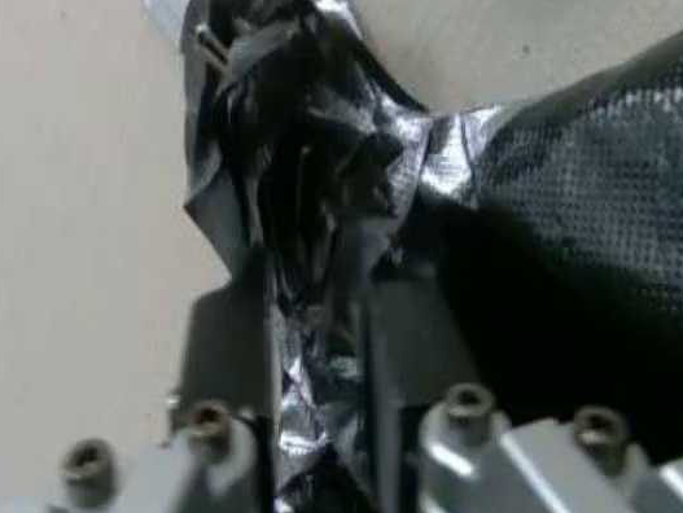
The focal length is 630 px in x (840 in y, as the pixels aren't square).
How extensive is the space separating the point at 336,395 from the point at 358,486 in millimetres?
13

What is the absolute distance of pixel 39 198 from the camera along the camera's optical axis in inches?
8.67

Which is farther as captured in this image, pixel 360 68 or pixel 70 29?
pixel 70 29

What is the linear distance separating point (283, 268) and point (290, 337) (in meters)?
0.010

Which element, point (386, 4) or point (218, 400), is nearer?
point (218, 400)

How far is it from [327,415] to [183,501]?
4.9 centimetres

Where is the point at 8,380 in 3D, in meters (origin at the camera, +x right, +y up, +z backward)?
(-0.143, -0.040, -0.255)

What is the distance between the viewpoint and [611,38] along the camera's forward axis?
0.401ft

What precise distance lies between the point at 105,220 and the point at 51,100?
37 millimetres

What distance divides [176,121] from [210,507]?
120 millimetres

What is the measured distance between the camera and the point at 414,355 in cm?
10.3

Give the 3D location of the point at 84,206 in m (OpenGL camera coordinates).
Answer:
(-0.090, 0.013, -0.209)

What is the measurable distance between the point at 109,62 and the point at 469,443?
150 millimetres

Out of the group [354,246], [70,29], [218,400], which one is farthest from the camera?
[70,29]

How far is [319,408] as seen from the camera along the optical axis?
0.402ft

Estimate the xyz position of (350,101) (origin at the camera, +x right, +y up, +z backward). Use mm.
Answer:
(1, 23, -123)

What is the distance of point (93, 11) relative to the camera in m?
0.188

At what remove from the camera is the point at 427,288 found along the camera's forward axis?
0.377 ft

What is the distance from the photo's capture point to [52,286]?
0.746ft

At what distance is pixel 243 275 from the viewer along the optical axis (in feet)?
0.396

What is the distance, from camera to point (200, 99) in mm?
126

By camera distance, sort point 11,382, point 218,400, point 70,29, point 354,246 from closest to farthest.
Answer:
point 218,400 < point 354,246 < point 70,29 < point 11,382

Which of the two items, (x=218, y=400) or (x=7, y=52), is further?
(x=7, y=52)
